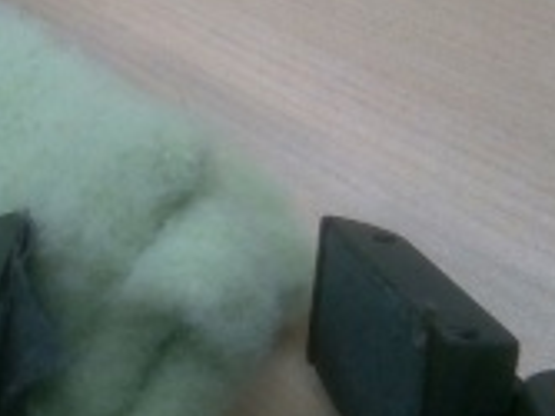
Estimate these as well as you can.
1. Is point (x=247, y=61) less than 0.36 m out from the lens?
yes
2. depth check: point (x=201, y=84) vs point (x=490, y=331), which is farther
point (x=201, y=84)
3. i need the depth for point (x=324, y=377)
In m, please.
~0.100 m
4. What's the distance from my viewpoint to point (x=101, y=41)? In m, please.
~0.157 m
